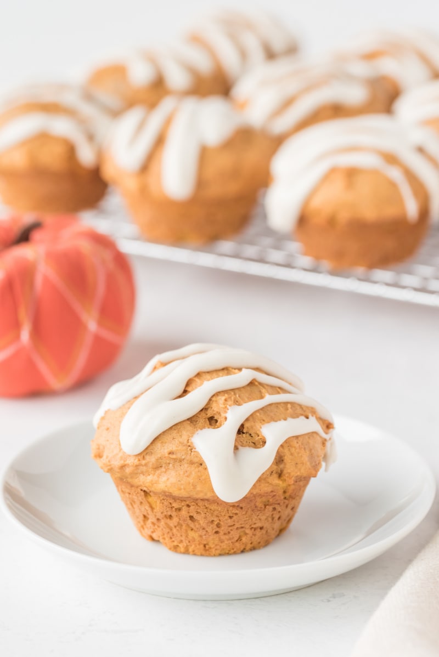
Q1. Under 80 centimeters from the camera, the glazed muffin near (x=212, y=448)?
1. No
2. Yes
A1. 2

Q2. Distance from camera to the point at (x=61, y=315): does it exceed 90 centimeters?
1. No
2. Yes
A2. 1

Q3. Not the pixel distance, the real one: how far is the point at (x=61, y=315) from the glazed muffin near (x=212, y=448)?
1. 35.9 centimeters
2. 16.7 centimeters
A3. 2

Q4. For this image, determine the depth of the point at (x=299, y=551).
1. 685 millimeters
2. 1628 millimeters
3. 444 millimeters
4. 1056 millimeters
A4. 3

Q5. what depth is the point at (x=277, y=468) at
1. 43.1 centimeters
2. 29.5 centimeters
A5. 1

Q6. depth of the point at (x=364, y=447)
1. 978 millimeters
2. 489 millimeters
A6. 2

